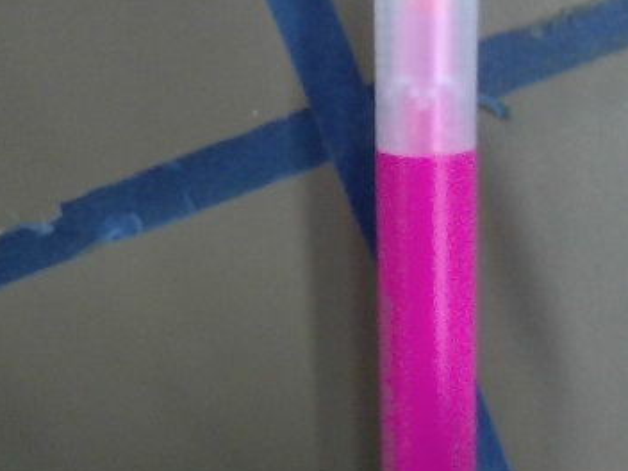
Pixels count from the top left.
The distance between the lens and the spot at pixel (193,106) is 14.4 cm.
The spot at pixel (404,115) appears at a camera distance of 12.7 cm.
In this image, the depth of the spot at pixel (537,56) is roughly 14.0 cm.
